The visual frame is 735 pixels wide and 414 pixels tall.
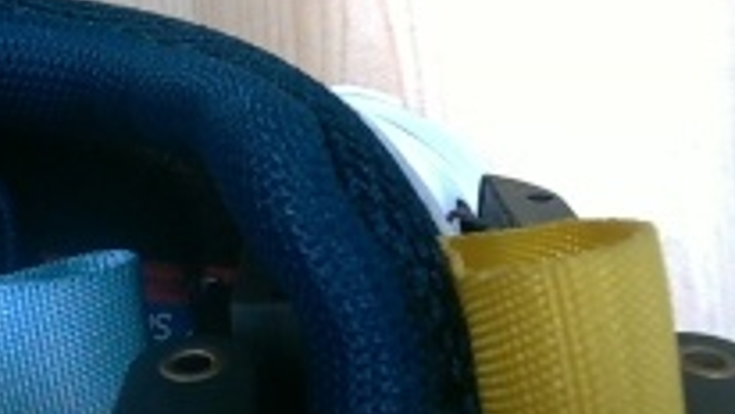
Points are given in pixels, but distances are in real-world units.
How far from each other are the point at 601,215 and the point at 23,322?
12.4 centimetres

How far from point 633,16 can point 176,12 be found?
0.102m

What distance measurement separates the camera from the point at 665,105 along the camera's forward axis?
17.5 cm

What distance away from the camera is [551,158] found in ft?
0.572

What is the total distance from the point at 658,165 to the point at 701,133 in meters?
0.012

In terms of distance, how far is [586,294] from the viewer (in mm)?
68

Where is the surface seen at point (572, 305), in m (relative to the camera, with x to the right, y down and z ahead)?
(0.018, 0.009, 0.068)

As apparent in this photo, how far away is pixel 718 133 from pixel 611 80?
0.026 metres

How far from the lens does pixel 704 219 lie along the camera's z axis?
17.2cm

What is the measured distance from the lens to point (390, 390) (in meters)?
0.074

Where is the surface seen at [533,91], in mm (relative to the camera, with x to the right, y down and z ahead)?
(37, -26, 176)

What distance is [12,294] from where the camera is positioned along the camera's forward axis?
0.092 metres

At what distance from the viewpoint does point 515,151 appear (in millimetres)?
175

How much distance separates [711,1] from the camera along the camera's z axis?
0.176 m

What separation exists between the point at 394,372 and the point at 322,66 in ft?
0.374

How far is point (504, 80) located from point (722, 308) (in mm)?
70

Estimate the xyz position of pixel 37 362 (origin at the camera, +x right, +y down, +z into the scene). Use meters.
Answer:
(-0.041, 0.019, 0.094)

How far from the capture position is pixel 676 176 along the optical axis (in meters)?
0.173
